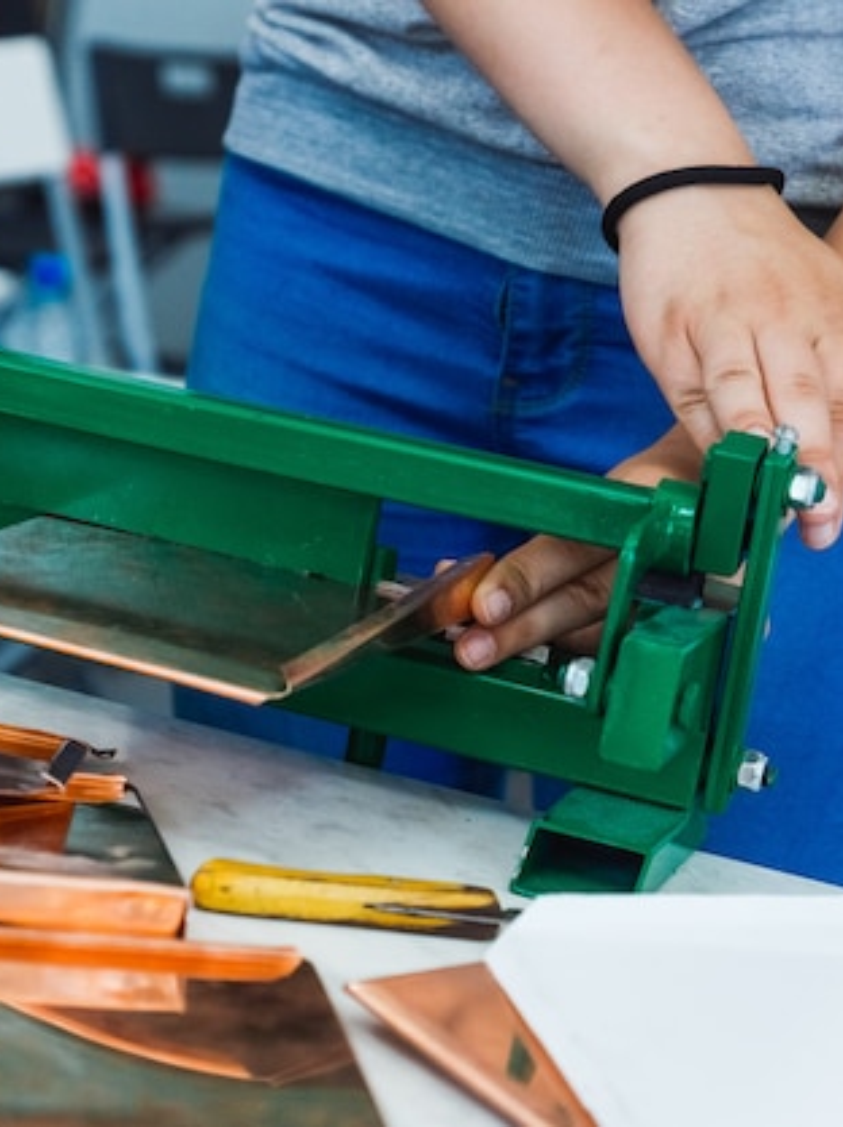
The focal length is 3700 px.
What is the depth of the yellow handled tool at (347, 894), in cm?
122.3
